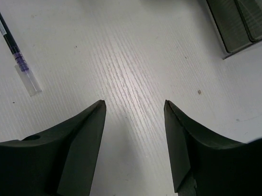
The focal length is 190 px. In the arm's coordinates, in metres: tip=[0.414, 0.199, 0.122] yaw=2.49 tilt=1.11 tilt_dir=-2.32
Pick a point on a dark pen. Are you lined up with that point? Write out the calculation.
Dark pen: at (11, 46)
Going straight down, the gripper lands at: (122, 113)
Offset right in the picture ≈ -0.142 m
Offset up in the picture ≈ 0.079 m
Picture right, in the arm's axes = (cos(yaw), sin(yaw)) = (cos(2.49), sin(2.49)) = (-0.795, 0.606)
Picture up, in the arm's axes = (-sin(yaw), cos(yaw)) = (-0.606, -0.795)
Move = offset right * picture right + offset up * picture up = -0.142 * (-0.795, 0.606) + 0.079 * (-0.606, -0.795) = (0.065, -0.149) m
Target = tip + move = (0.414, 0.199) + (0.065, -0.149) = (0.479, 0.050) m
Distance to move = sqrt(0.065^2 + (-0.149)^2) = 0.163 m
Lined up (within 0.02 m)? 0.163 >= 0.02, so no
